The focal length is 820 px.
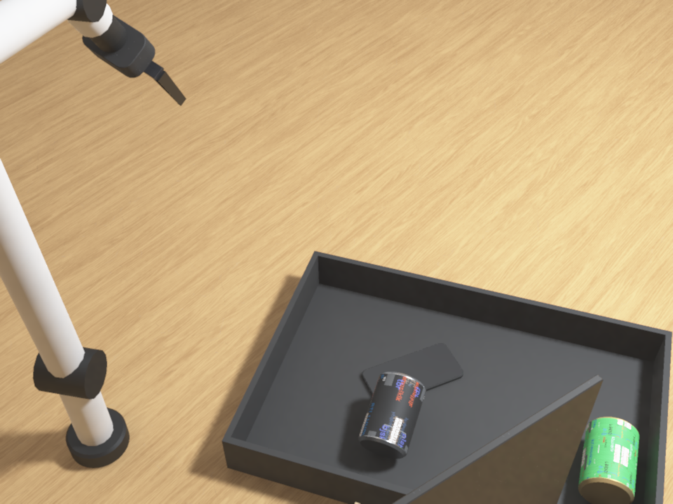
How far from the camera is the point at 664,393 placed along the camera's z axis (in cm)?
121.3

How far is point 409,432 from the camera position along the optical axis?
1.19 meters

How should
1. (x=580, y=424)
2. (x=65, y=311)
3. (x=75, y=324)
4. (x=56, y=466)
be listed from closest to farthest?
(x=580, y=424) < (x=65, y=311) < (x=56, y=466) < (x=75, y=324)

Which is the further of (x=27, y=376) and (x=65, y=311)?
(x=27, y=376)

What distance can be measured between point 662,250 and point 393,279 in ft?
1.72

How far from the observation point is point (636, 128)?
5.869ft

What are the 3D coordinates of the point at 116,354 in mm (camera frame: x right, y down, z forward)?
(-369, 172, 1370)

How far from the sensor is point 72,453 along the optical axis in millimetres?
1208

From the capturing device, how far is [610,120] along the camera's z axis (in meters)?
1.81

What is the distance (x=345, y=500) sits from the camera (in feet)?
3.84

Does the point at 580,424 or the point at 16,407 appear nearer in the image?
the point at 580,424

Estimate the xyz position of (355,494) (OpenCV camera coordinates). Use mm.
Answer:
(26, 341, 1150)

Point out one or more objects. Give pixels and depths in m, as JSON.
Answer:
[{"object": "can", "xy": [392, 415], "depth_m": 1.181}]

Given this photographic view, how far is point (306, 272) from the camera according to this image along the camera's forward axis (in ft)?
4.57

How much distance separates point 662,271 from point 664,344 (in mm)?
244

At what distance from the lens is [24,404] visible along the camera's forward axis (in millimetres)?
1302

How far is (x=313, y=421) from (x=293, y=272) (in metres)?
0.32

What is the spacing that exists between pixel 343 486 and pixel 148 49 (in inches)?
26.24
